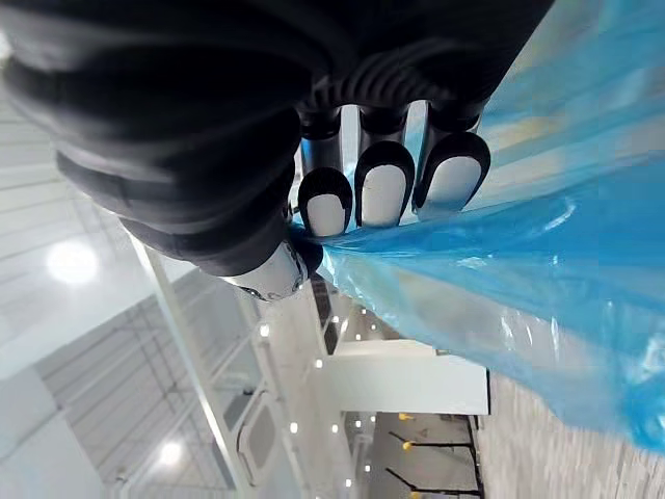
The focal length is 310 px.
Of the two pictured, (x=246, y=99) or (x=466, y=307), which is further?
(x=466, y=307)

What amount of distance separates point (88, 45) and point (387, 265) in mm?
121

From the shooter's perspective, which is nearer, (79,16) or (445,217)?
(79,16)

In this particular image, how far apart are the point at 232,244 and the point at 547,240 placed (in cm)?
9.6

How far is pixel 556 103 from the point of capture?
0.187m

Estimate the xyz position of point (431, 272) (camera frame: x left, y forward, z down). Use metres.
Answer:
(-0.038, 0.110, 0.004)

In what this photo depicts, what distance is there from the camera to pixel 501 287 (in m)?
0.112

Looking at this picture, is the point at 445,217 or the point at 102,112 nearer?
the point at 102,112

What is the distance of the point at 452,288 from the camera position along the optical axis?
147 millimetres

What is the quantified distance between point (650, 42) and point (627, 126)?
0.041m

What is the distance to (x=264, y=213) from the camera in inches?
2.80

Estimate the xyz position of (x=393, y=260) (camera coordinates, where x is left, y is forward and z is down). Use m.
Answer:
(-0.024, 0.109, 0.000)

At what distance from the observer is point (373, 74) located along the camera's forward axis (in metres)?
0.064

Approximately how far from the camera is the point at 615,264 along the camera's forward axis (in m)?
0.101

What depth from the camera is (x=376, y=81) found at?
0.218 feet

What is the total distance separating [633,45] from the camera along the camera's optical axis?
15.3 cm

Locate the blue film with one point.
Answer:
[520, 260]

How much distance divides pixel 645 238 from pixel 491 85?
7.9 cm
